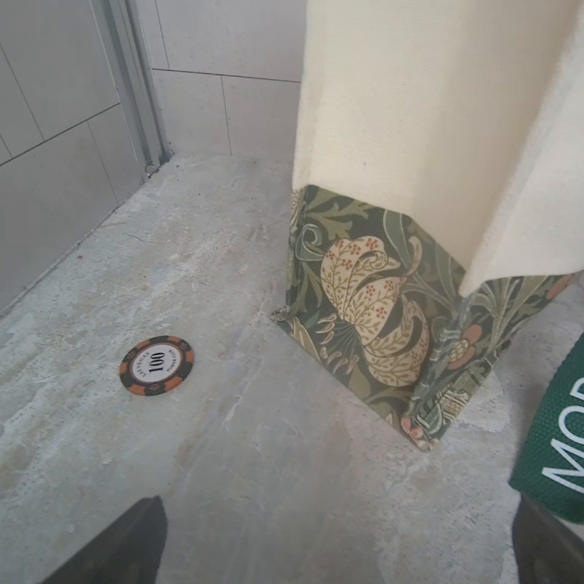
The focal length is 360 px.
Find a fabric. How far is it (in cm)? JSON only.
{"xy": [408, 342], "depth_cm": 17.6}
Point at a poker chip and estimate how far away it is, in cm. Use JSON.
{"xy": [155, 367], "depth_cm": 20.4}
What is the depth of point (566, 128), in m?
0.099
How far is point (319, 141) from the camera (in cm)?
16.3
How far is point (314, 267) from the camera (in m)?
0.197
